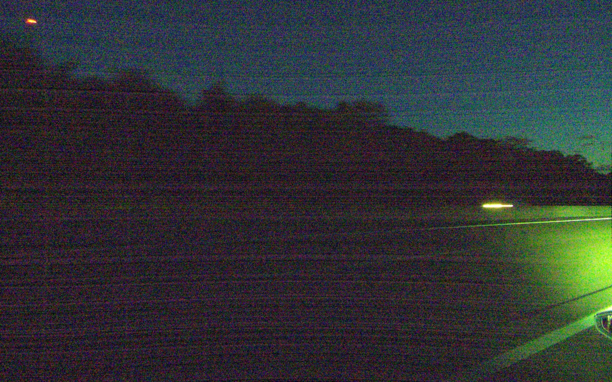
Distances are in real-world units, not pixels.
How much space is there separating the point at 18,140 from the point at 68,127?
4.52 metres

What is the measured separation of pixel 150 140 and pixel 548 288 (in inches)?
1304

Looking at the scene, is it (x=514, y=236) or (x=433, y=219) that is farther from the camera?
(x=433, y=219)

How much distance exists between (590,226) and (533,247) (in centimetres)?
1050

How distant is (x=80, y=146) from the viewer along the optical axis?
92.5 ft

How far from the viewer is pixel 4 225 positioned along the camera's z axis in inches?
315

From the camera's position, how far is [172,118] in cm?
3359

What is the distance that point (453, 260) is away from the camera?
23.5ft

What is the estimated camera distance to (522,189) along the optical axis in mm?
79881

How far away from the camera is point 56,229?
8.50 metres

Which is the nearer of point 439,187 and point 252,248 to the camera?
point 252,248

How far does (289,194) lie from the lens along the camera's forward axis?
37.7m

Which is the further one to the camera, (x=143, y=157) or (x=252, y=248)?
(x=143, y=157)

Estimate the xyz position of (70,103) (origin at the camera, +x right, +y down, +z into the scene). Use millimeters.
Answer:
(-19991, -7210, 26345)

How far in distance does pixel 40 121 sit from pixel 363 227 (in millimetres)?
29754

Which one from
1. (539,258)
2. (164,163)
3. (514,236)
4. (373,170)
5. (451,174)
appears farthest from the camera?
(451,174)

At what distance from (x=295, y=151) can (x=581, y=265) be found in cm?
3096

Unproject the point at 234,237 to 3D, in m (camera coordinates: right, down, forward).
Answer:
(-2.25, 1.29, 9.53)

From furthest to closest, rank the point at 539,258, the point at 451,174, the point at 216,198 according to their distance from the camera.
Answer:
1. the point at 451,174
2. the point at 216,198
3. the point at 539,258

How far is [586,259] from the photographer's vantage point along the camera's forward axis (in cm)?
770

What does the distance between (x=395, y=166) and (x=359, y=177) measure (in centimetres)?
560

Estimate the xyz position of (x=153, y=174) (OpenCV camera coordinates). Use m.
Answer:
(-15.90, -1.80, 32.23)

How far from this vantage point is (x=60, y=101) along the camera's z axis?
25963 millimetres
